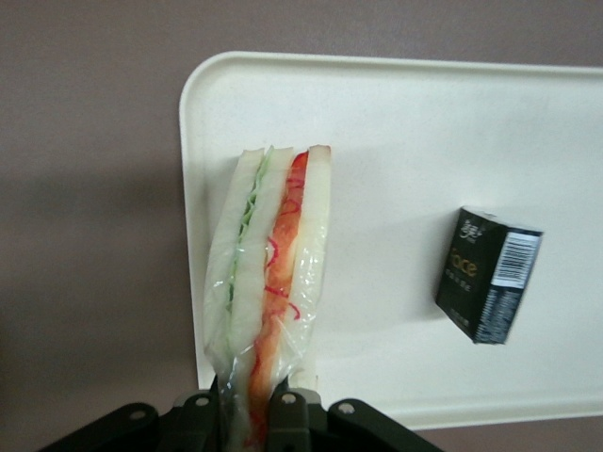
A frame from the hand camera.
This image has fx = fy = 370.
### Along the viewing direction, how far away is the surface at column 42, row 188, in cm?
21.9 centimeters

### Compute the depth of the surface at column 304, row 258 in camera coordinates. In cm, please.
13.4 centimeters

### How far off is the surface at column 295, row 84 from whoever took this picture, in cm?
21.9 centimeters

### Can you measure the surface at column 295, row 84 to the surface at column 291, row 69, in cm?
0.9 centimeters

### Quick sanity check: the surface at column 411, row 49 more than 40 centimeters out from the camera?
No

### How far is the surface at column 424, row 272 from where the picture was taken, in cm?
26.1 centimeters

